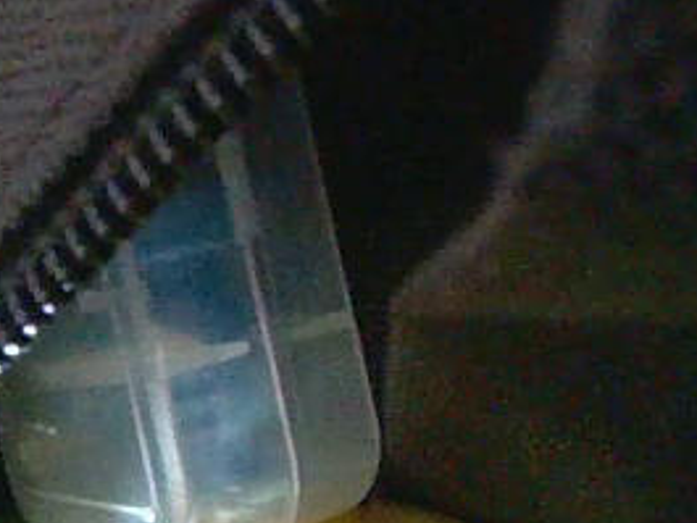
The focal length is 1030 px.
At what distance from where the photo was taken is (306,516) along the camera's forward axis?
0.086m

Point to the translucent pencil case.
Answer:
(190, 358)

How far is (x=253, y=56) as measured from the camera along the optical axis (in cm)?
5.6

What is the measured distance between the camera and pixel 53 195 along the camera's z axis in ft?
0.205

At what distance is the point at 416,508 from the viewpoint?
9.1 cm

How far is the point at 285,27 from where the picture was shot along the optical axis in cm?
5.5
